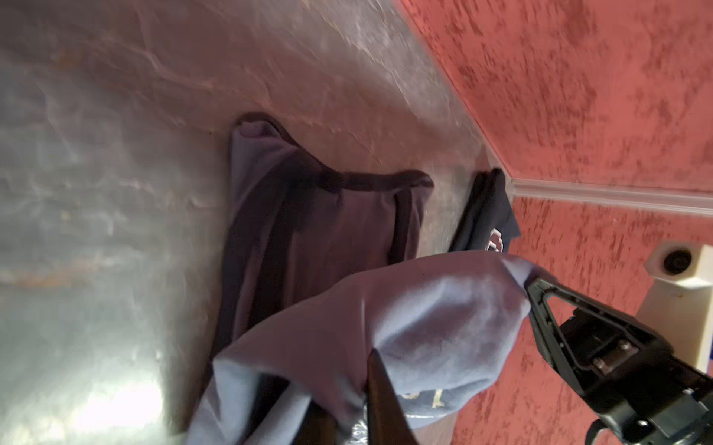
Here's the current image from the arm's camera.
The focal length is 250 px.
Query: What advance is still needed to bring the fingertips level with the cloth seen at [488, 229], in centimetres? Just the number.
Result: 31.2
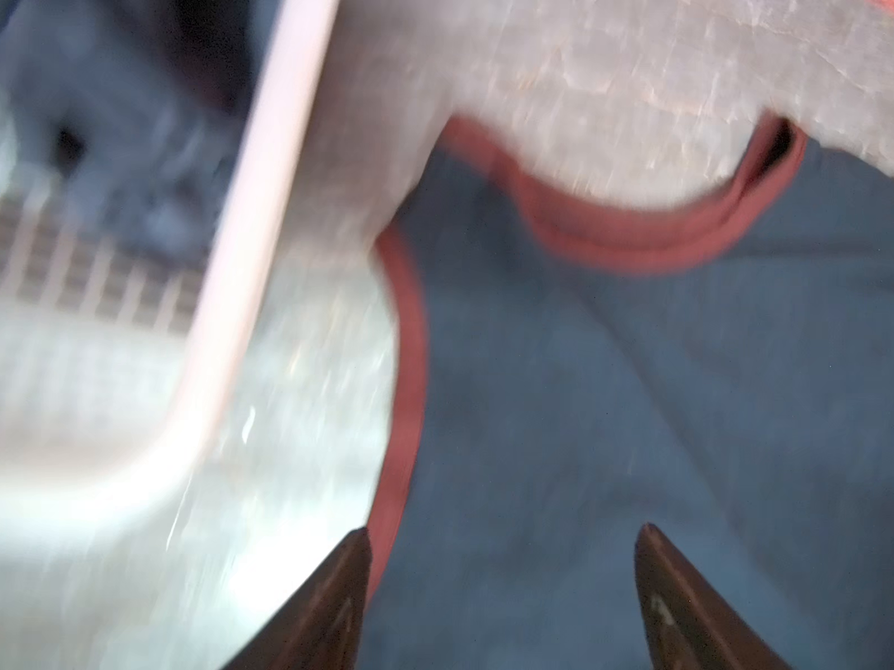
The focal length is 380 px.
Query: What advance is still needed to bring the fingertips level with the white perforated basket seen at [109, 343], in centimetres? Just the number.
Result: 10.2
